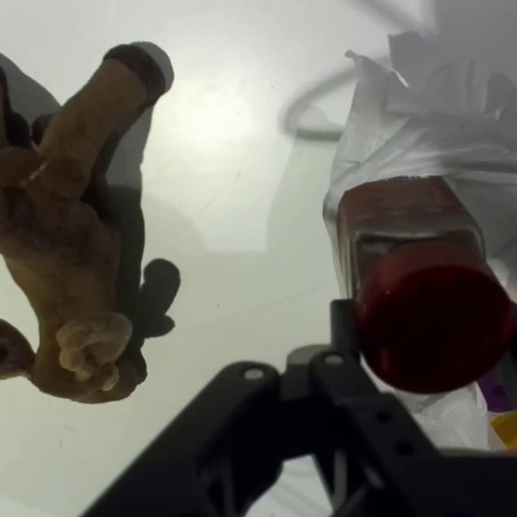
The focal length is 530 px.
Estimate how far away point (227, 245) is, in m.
0.345
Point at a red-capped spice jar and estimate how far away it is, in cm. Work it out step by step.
Location: (434, 324)
Edges: (354, 300), (487, 267)
Size in pixels = √((487 - 354)² + (300 - 267)²) = 137 px
Actual size ≈ 3.8 cm
Depth = focal length × actual size / size in pixels = 530 × 3.8 / 137 = 14.7 cm
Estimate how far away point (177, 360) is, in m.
0.378
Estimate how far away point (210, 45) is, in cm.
30.2
